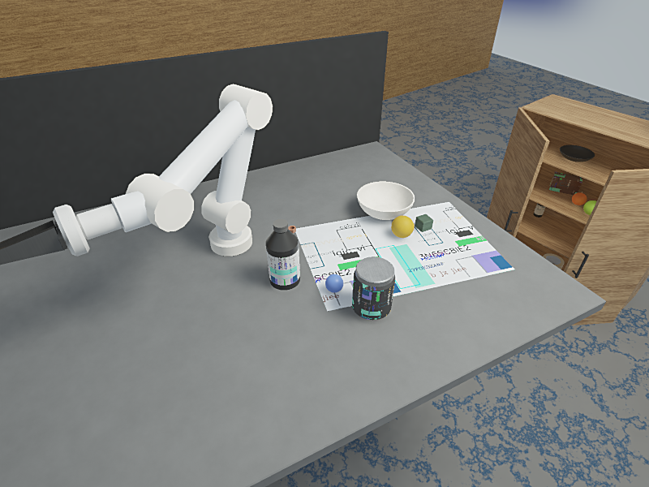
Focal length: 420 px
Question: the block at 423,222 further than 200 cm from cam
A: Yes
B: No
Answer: B

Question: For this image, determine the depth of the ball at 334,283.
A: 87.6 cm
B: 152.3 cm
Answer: A

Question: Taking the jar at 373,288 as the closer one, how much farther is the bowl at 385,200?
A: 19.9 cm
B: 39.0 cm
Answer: B

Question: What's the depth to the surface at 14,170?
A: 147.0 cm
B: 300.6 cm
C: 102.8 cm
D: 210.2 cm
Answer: C

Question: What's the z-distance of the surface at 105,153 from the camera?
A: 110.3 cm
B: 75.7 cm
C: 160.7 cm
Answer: A

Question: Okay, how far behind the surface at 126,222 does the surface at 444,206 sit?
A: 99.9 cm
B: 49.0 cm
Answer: B

